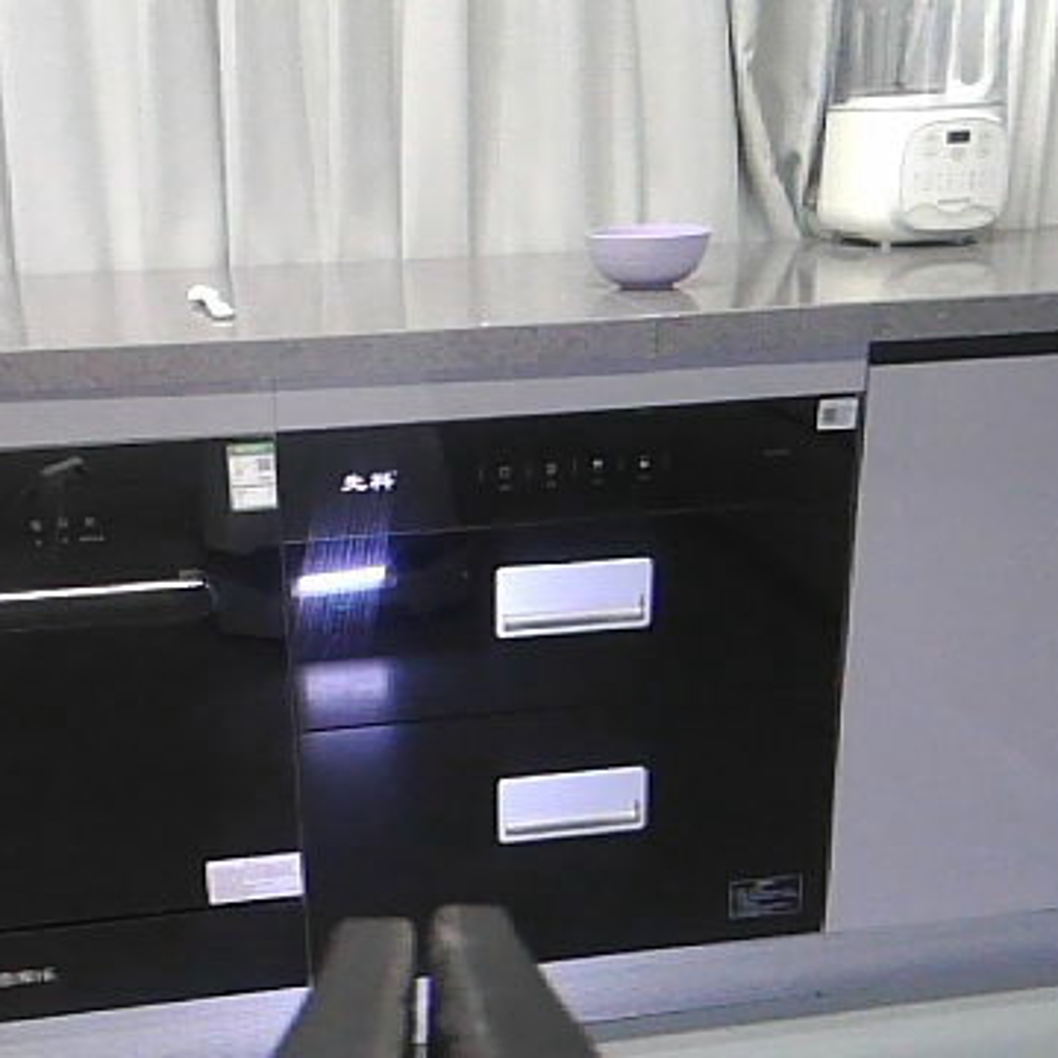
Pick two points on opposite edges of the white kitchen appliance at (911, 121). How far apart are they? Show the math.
Physical span ≈ 21.7 cm
Opposite edges: (824, 121), (1003, 121)
Apparent span = 1003 - 824 = 179 px
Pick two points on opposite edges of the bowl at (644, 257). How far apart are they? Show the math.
Physical span ≈ 11.2 cm
Opposite edges: (592, 257), (700, 257)
Apparent span = 700 - 592 = 108 px
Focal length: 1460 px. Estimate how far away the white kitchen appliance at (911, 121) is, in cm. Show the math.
Distance = focal length × physical span / apparent span = 1460 × 21.7 / 179 = 177.0 cm
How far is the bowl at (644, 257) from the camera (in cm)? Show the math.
Distance = focal length × physical span / apparent span = 1460 × 11.2 / 108 = 151.4 cm
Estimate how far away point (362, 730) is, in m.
1.510
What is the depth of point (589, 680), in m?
1.531
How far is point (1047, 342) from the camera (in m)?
1.467
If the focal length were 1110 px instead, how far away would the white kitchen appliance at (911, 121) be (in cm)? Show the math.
Distance = focal length × physical span / apparent span = 1110 × 21.7 / 179 = 134.6 cm
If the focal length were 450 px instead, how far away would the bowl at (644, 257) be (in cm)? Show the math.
Distance = focal length × physical span / apparent span = 450 × 11.2 / 108 = 46.7 cm
